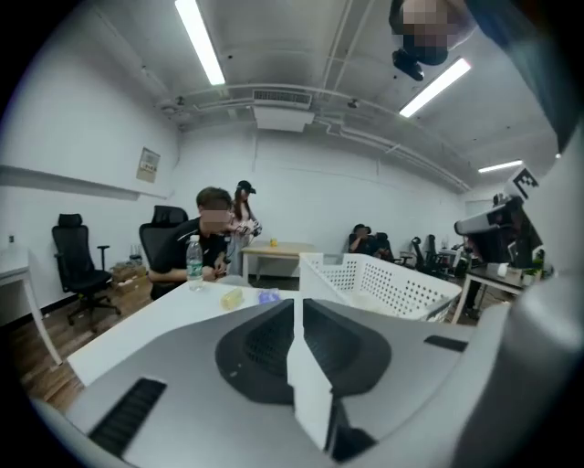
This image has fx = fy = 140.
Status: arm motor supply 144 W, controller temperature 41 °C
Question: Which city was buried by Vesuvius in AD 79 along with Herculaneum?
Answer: Pompeii was buried along with Herculaneum when Vesuvius erupted in AD 79.

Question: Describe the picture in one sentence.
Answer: A fisheye view from a gripper shows a white-walled room with a white table holding a bottle and small items, a perforated basket, office chairs and several people.

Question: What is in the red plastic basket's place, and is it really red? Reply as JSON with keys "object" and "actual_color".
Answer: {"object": "plastic basket", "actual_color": "white"}

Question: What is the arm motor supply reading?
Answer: 144 W

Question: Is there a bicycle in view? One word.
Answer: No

Question: What's the distance from my viewpoint to the basket at (383, 283)?
Answer: 0.4 m.

